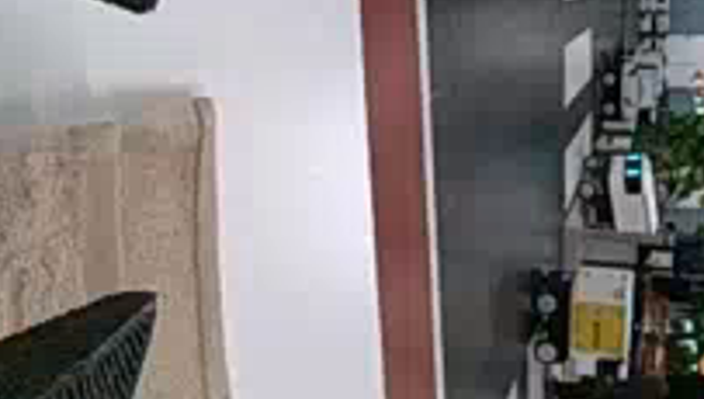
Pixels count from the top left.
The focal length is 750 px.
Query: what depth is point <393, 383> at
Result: In this image, the depth of point <393, 383> is roughly 3.0 metres.
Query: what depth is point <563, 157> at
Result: In this image, the depth of point <563, 157> is roughly 6.4 metres.
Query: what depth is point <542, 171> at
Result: In this image, the depth of point <542, 171> is roughly 5.7 metres.
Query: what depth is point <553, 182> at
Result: In this image, the depth of point <553, 182> is roughly 6.0 metres.
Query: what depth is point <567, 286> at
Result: In this image, the depth of point <567, 286> is roughly 5.4 metres.
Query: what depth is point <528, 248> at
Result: In this image, the depth of point <528, 248> is roughly 5.2 metres.
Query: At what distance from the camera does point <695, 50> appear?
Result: From where the picture was taken, point <695, 50> is about 14.2 metres away.
